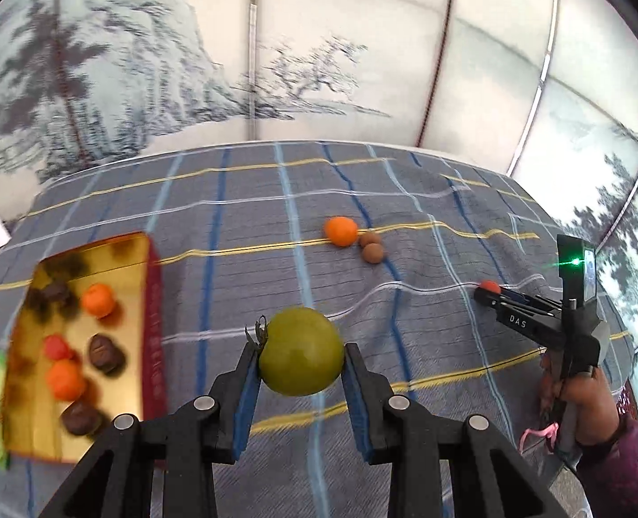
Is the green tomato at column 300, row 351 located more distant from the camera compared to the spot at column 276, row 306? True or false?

False

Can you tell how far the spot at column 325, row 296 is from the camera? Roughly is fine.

About 287 millimeters

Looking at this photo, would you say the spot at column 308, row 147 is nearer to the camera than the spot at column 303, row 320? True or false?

False

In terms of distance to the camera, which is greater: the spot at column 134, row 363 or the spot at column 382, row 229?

The spot at column 382, row 229

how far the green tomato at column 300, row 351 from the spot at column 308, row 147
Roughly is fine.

About 542 millimeters

